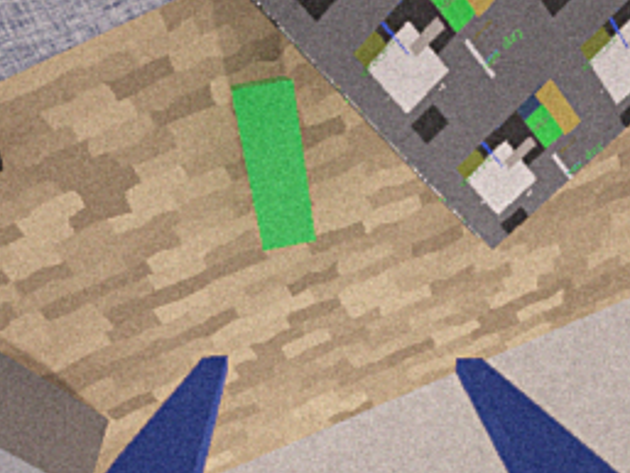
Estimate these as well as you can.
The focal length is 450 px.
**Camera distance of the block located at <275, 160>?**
about 0.257 m

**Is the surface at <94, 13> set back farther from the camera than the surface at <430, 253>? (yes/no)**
no

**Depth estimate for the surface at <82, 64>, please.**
about 0.253 m

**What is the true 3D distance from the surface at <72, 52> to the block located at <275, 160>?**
about 0.131 m

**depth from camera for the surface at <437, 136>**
about 0.289 m

